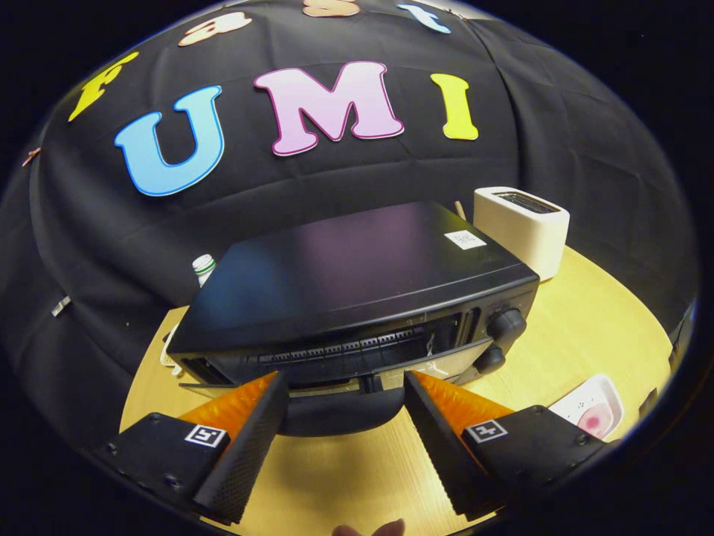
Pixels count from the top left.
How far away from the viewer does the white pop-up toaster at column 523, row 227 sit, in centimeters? I'd estimate 36.2 cm.
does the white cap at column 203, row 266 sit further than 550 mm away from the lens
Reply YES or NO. NO
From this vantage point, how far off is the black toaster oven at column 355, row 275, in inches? 8.1 in from the camera.
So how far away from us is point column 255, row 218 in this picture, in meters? It's roughly 0.602 m from the lens.
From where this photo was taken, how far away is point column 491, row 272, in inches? Roughly 7.0 in from the viewpoint.
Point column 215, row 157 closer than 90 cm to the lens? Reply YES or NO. YES
